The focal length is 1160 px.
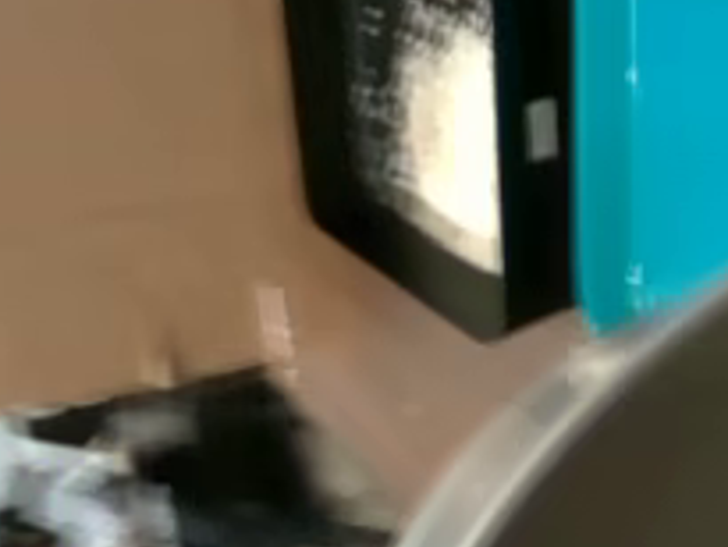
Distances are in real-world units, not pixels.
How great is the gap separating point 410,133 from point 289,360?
405 millimetres

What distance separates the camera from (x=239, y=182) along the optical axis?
0.930 m

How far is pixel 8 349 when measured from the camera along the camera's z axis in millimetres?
925

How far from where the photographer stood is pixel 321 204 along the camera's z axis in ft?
2.414

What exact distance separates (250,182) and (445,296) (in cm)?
38.9

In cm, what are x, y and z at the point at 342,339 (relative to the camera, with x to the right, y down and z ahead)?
(-1.6, 4.8, 82.5)

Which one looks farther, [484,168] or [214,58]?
[214,58]

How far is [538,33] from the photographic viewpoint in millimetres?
458

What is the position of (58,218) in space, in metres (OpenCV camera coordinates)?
(-0.238, -0.041, 0.901)

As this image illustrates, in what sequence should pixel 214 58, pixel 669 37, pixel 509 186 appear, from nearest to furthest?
1. pixel 669 37
2. pixel 509 186
3. pixel 214 58

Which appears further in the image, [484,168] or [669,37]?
[484,168]

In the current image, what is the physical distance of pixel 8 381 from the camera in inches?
36.73

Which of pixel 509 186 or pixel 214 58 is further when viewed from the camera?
pixel 214 58

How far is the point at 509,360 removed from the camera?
0.566 meters

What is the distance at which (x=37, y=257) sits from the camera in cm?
90.5

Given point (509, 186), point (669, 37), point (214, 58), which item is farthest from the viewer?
point (214, 58)

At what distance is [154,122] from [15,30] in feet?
0.391

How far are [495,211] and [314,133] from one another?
232mm

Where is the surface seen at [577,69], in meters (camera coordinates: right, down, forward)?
(0.079, -0.074, 0.442)

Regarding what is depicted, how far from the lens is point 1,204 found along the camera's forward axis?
2.901ft

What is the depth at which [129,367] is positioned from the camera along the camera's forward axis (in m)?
0.958

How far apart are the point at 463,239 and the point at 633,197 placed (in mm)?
119

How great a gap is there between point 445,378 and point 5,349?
1.423ft
